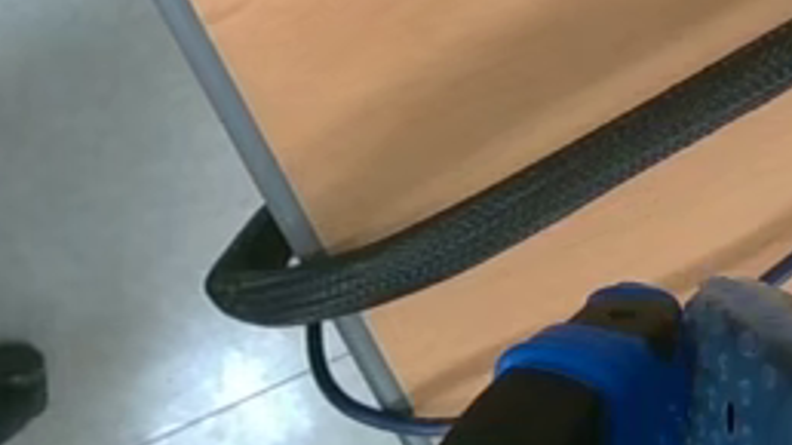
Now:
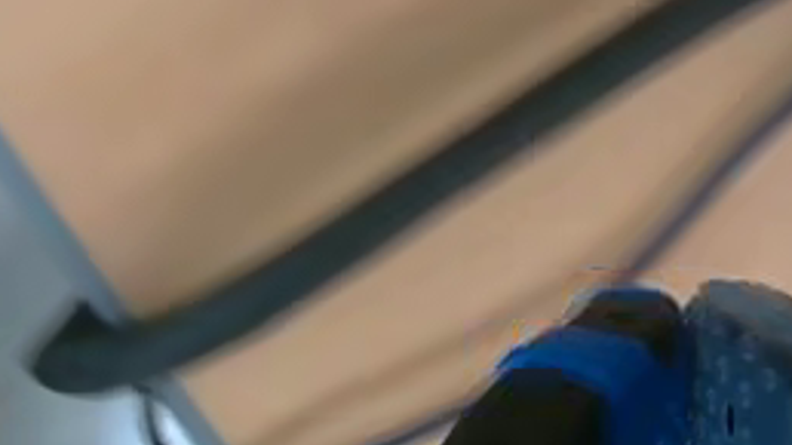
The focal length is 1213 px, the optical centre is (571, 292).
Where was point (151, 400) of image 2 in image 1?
[325, 331]
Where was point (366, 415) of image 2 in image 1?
hidden
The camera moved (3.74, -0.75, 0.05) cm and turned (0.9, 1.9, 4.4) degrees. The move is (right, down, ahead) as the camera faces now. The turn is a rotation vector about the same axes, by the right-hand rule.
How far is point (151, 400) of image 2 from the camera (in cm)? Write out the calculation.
In image 1: (325, 331)
Lens distortion: small
Without the rotation = (325, 331) rotated by (-0.9, -1.9, -4.4) degrees = (287, 371)
Disparity in x = 287 - 151 = 136 px
Pixels from centre = 287 - 571 = -284 px
Depth = (focal length * move right - pixels from centre * move ahead) / disparity = (1213 * 3.74 - (-284) * 0.05) / 136 = (4536.62 - (-14.2)) / 136 = 4550.82 / 136 = 33.5 cm
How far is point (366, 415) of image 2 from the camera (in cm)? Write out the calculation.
In image 1: hidden, so can't triangulate
Depth by eye ~ 33.3 cm
